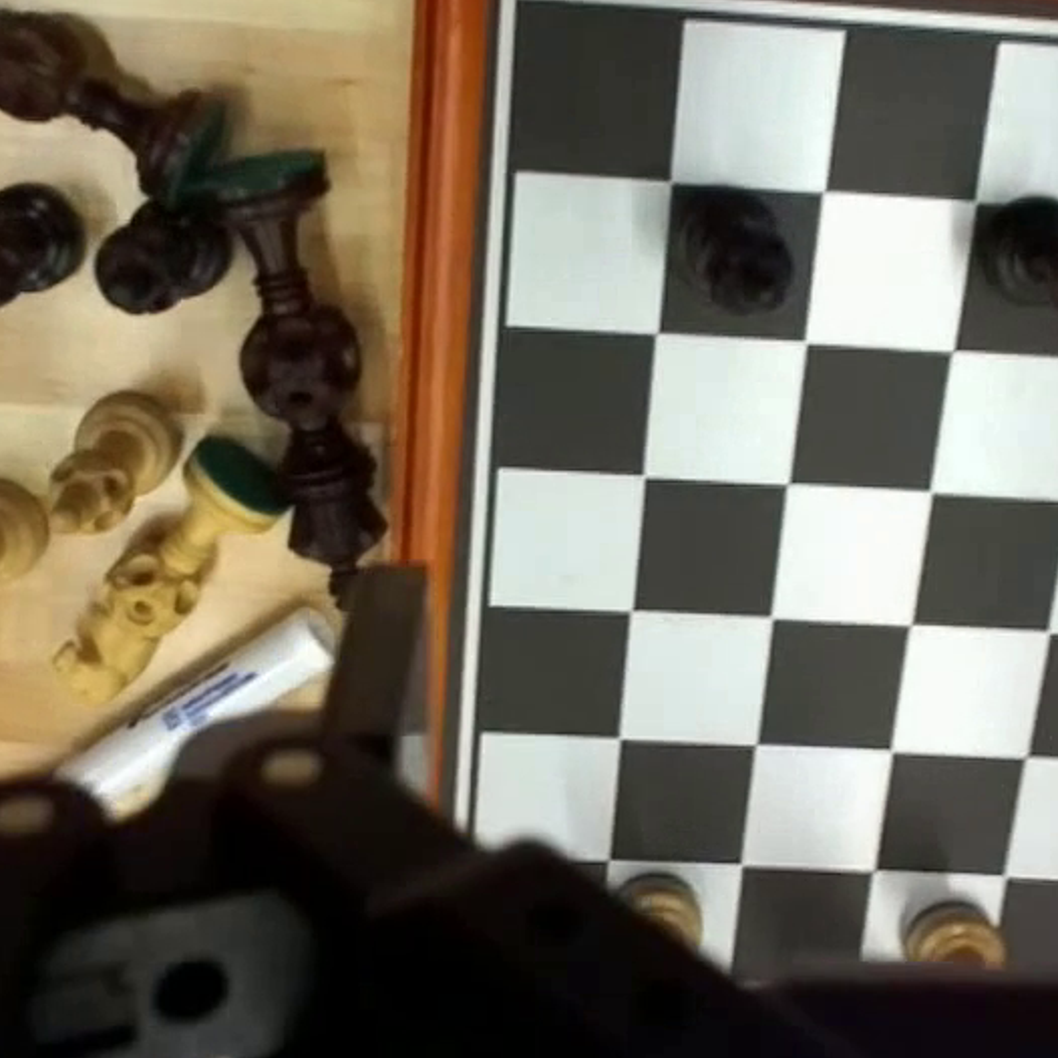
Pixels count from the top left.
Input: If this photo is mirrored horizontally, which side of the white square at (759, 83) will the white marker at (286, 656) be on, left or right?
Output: right
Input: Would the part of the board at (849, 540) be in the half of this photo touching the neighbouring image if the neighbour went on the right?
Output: yes
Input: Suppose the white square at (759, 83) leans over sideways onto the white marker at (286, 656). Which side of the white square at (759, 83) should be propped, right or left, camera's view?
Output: left
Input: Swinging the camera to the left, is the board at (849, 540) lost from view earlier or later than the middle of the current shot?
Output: earlier
